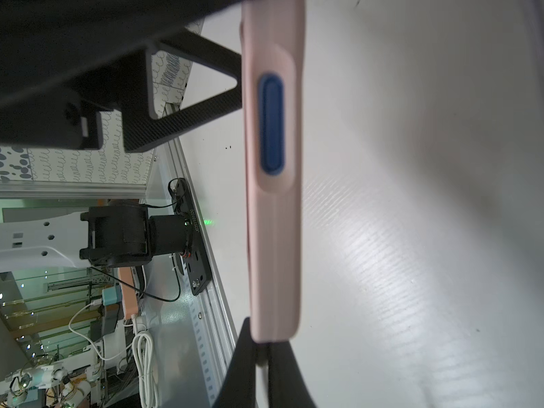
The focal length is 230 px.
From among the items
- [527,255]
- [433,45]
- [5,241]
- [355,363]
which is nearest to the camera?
[527,255]

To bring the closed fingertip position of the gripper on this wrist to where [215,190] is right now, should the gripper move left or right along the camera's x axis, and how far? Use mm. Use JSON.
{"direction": "left", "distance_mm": 80}

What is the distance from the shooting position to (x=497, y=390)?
4.53 inches

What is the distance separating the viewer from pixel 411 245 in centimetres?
14.1

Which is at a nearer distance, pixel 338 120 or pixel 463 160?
pixel 463 160

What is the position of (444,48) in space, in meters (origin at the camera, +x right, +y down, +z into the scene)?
(0.093, -0.078, 0.127)

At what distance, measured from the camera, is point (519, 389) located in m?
0.110

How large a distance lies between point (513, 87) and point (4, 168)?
2.691 feet

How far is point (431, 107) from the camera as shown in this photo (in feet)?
0.434

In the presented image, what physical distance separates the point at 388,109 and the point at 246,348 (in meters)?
0.150

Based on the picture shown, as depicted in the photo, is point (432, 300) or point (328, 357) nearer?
point (432, 300)

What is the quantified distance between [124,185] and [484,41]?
759 mm

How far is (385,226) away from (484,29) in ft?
0.342

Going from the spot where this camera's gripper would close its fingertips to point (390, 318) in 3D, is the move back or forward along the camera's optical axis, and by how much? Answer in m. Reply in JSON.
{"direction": "forward", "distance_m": 0.055}

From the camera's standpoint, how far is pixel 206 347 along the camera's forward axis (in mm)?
358

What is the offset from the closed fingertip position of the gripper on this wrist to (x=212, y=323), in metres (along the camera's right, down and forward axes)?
(-0.088, 0.122, 0.253)

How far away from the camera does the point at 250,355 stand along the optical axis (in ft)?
0.237

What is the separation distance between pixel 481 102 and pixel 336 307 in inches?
5.79

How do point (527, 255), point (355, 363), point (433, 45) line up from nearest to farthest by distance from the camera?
point (527, 255) → point (433, 45) → point (355, 363)

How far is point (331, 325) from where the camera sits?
7.29 inches

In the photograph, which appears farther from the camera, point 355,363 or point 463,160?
point 355,363

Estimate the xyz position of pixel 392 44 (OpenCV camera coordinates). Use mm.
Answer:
(76, -94, 147)

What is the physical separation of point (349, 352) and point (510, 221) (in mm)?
125

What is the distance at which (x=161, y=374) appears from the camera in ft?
1.900

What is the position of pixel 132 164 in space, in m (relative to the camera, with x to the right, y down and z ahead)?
(-0.386, -0.103, 0.609)

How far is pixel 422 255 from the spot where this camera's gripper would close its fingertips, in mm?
102

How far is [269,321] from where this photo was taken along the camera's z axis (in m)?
0.057
